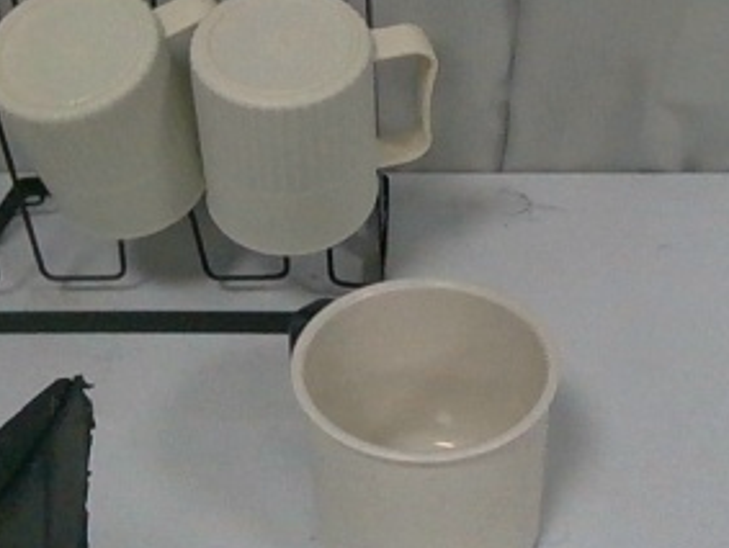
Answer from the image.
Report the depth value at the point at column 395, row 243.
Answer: 57.7 cm or so.
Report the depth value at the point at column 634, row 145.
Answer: 60.7 cm or so.
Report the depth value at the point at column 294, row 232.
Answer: 46.0 cm or so.
